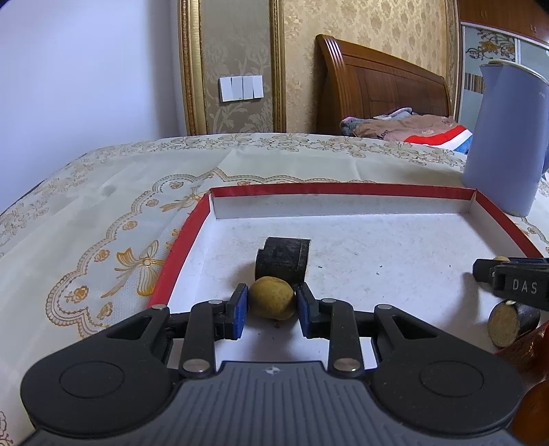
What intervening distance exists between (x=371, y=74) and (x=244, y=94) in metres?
0.775

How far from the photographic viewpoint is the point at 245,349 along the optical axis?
14.3cm

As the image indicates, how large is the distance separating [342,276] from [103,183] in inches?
15.84

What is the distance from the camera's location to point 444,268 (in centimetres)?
18.8

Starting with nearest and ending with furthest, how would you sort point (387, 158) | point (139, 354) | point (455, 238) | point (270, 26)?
point (139, 354), point (455, 238), point (387, 158), point (270, 26)

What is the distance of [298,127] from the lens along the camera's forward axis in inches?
43.52

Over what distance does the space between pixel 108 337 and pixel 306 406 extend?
0.066 metres

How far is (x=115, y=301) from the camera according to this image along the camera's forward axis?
0.544 ft

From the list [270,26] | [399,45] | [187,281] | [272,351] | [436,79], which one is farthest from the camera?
[436,79]

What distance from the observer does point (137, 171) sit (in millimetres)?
400

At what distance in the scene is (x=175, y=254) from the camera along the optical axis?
0.171 m

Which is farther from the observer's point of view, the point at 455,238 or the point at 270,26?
the point at 270,26

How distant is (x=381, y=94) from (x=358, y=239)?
1.356 m

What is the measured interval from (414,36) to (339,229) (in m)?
2.132

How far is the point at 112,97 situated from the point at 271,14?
660 mm

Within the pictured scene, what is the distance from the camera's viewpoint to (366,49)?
1080 millimetres

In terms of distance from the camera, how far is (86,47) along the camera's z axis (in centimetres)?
49.8

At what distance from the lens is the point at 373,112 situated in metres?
1.195

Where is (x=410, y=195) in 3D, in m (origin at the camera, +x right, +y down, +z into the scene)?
(0.150, -0.035, 0.250)

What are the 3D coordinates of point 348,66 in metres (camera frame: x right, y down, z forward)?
(0.370, -0.778, 1.021)

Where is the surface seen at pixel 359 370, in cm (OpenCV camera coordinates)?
(2.3, 3.8, 5.8)

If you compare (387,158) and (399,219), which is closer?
(399,219)

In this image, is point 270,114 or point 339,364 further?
point 270,114
